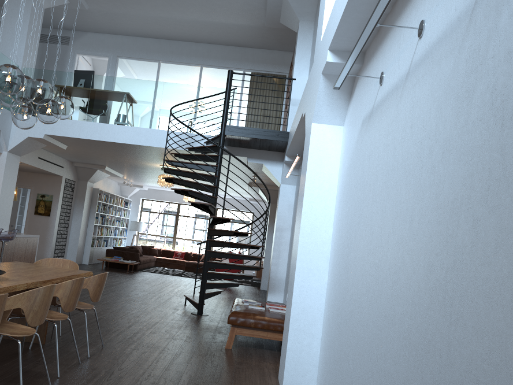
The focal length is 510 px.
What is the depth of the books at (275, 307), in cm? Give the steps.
Opposite edges: (265, 306), (285, 308)
True size: about 29.3 cm
Apparent size = sqrt((285 - 265)^2 + (308 - 306)^2) = 20 px
Depth = focal length * true size / apparent size = 510 * 29.3 / 20 = 747.1 cm
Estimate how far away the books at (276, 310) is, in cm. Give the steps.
Opposite edges: (268, 309), (285, 311)
True size: about 23.4 cm
Apparent size = sqrt((285 - 268)^2 + (311 - 309)^2) = 17 px
Depth = focal length * true size / apparent size = 510 * 23.4 / 17 = 702.0 cm
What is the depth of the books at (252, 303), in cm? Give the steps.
Opposite edges: (243, 302), (261, 303)
True size: about 25.4 cm
Apparent size = sqrt((261 - 243)^2 + (303 - 302)^2) = 18 px
Depth = focal length * true size / apparent size = 510 * 25.4 / 18 = 719.7 cm
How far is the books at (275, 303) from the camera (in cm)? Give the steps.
Opposite edges: (265, 303), (285, 304)
True size: about 29.7 cm
Apparent size = sqrt((285 - 265)^2 + (304 - 303)^2) = 20 px
Depth = focal length * true size / apparent size = 510 * 29.7 / 20 = 757.4 cm
